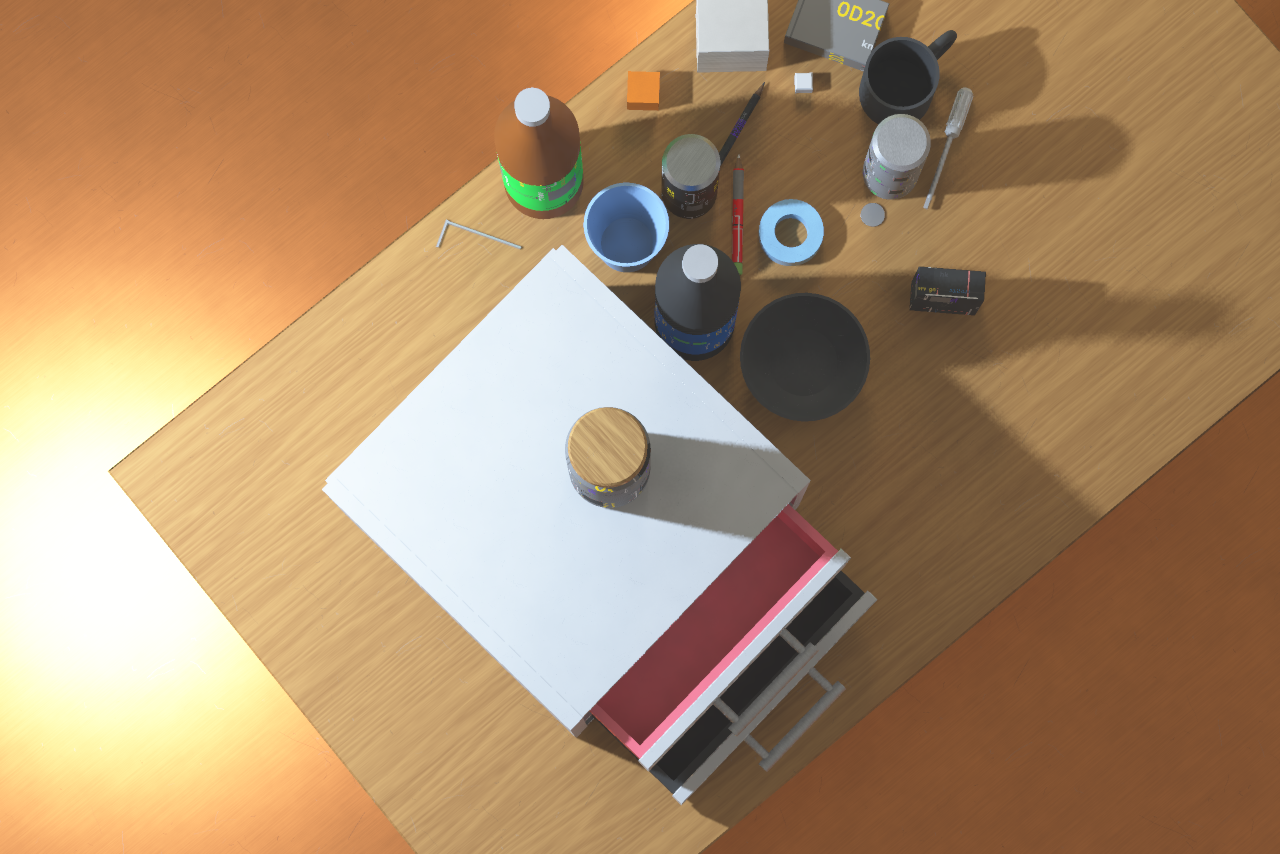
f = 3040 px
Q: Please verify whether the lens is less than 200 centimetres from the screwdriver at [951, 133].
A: No.
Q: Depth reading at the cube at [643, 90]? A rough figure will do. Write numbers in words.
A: Two hundred eighty-seven centimetres.
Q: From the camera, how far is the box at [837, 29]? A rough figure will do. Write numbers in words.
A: Two hundred eighty-eight centimetres.
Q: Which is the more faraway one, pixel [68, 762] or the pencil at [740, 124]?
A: Pixel [68, 762].
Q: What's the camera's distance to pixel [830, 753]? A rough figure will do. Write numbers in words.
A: Three hundred fifty-eight centimetres.
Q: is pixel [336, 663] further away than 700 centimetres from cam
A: No.
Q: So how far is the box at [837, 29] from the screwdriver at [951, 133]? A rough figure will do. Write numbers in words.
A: Fifteen centimetres.
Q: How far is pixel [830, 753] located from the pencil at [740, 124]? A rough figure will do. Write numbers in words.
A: Ninety-seven centimetres.
